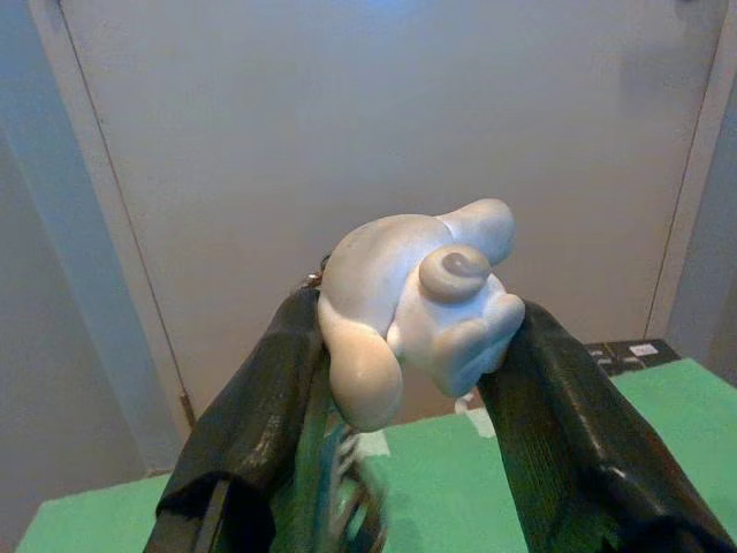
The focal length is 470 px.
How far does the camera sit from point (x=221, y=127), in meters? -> 0.672m
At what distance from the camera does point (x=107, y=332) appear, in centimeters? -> 82.1cm
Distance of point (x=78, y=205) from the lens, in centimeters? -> 71.3cm
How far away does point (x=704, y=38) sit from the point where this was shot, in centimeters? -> 65.6cm
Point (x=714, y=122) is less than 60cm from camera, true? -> No
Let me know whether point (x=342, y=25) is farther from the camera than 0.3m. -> Yes
